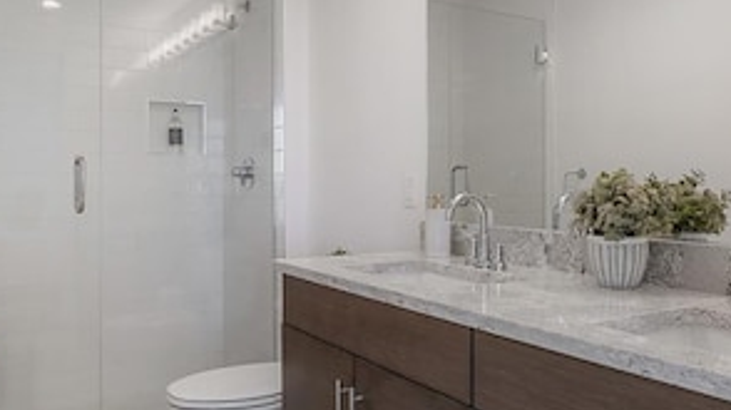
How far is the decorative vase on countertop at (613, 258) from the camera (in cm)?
153.8
